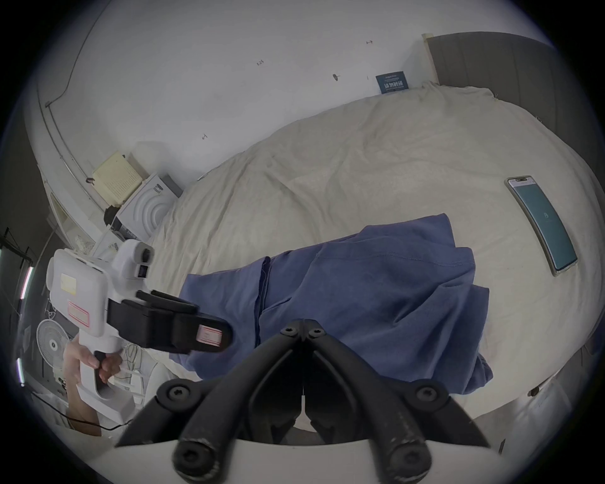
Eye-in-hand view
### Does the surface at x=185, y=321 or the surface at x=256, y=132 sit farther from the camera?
The surface at x=256, y=132

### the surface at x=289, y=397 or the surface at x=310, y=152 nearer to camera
The surface at x=289, y=397

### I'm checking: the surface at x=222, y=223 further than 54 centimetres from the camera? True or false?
False

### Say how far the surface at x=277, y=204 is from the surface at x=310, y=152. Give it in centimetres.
21.1 centimetres

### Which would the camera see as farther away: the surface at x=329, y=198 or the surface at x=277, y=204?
The surface at x=277, y=204

